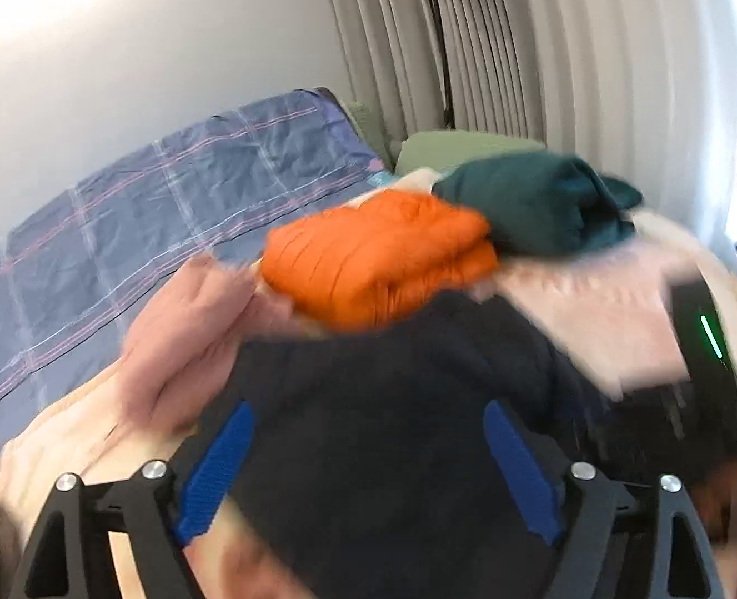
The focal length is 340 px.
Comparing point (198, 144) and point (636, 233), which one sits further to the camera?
point (198, 144)

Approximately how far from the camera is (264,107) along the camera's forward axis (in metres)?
1.042

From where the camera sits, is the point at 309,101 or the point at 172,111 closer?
the point at 172,111

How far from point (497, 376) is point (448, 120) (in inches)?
50.72

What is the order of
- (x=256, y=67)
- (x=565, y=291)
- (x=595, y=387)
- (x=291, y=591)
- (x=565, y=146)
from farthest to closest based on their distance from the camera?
(x=256, y=67)
(x=565, y=146)
(x=565, y=291)
(x=595, y=387)
(x=291, y=591)

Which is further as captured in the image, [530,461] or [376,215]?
[376,215]

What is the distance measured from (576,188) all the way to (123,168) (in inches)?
44.57

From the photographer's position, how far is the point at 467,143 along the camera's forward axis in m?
1.003

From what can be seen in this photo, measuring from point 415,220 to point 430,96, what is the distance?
108.9 cm

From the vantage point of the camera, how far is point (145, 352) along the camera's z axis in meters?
0.279

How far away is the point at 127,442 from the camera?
30.4 cm

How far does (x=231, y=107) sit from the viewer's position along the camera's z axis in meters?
1.079

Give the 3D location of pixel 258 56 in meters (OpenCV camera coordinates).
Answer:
(-0.441, -0.987, 1.078)

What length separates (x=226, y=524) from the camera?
21.3 cm

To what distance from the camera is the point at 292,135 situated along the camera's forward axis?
42.07 inches

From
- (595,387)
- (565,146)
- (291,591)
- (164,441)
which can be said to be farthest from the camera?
(565,146)

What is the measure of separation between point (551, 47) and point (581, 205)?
87.1cm

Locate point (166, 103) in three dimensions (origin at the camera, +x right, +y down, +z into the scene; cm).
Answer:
(-70.9, -69.8, 90.7)

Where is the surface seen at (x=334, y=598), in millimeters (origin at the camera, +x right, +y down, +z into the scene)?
(-20, 174, 143)

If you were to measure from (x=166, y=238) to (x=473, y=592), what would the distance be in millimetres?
1007

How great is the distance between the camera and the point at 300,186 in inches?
41.01

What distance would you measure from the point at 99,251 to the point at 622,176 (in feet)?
5.311

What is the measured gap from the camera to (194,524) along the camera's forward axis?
0.062m
